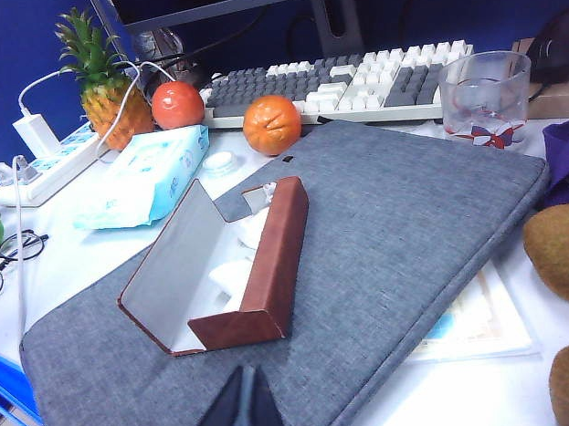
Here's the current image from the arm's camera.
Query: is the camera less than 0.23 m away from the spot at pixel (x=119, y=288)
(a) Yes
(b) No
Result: (b) No
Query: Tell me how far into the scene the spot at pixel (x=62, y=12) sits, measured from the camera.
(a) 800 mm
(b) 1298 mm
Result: (a) 800 mm
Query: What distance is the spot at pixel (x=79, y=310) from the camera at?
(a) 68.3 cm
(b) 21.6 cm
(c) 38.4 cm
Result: (c) 38.4 cm
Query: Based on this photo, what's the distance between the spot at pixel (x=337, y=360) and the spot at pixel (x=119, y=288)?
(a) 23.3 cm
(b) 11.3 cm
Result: (a) 23.3 cm
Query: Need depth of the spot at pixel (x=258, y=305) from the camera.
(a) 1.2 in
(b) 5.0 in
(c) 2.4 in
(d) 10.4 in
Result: (d) 10.4 in
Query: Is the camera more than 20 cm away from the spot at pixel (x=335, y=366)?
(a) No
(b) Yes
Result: (b) Yes
